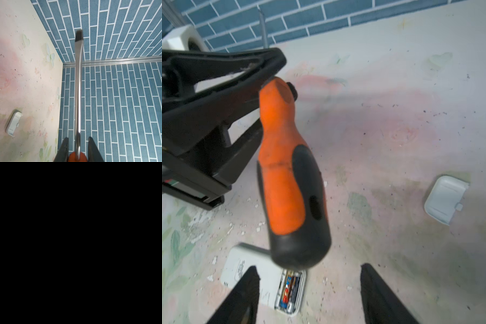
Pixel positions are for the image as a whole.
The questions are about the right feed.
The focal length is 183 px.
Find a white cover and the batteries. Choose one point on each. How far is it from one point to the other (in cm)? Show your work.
White cover: pixel (446, 199), depth ≈ 22.8 cm
Batteries: pixel (289, 289), depth ≈ 23.8 cm
Offset in the image plane ≈ 22.6 cm
Depth offset = 23.8 - 22.8 = 1.0 cm
Total distance = √(offset in the image plane² + depth offset²) = √(22.6² + 1.0²) = 22.6 cm
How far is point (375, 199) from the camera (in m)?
0.26
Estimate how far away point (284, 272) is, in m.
0.25
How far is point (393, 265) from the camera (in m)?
0.22
